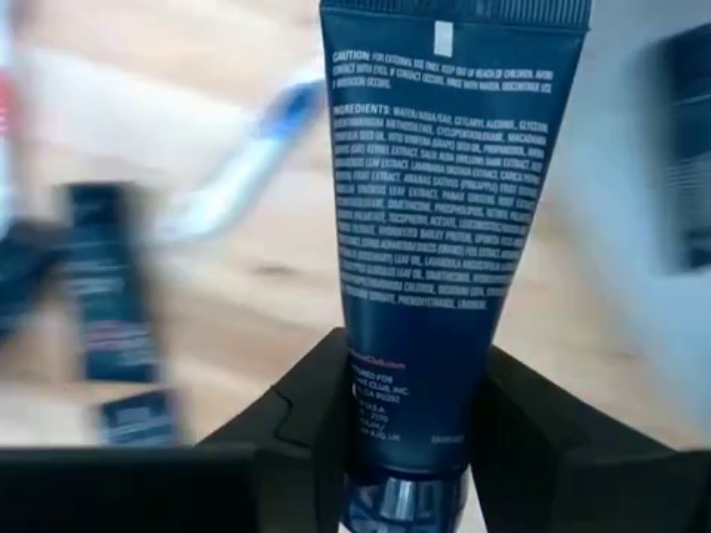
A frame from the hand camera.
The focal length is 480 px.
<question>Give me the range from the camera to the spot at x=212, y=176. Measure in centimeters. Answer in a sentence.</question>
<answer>The camera is 23.7 cm from the spot at x=212, y=176.</answer>
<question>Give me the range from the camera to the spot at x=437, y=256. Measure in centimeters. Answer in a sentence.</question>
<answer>The camera is 7.2 cm from the spot at x=437, y=256.</answer>
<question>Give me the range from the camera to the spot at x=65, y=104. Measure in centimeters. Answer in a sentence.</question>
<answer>The camera is 24.0 cm from the spot at x=65, y=104.</answer>
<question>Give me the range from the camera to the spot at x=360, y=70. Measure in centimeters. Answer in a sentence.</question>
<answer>The camera is 6.9 cm from the spot at x=360, y=70.</answer>
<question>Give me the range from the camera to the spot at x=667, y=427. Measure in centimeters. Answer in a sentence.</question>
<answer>The camera is 23.0 cm from the spot at x=667, y=427.</answer>
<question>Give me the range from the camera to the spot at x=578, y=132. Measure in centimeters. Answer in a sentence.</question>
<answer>The camera is 21.9 cm from the spot at x=578, y=132.</answer>
